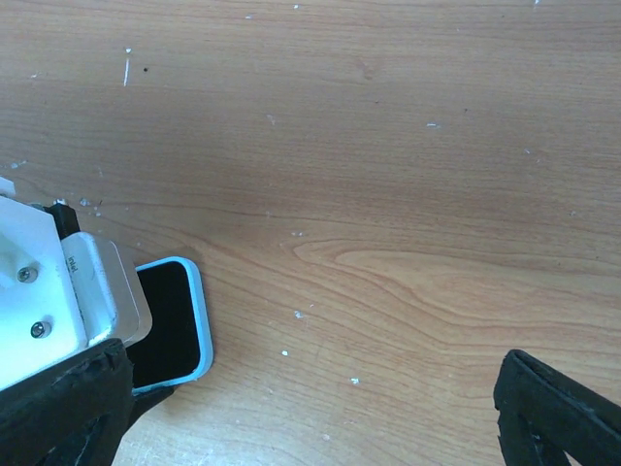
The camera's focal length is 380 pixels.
The gap from the gripper tips to the phone located at (173, 354) is around 15.8 cm.
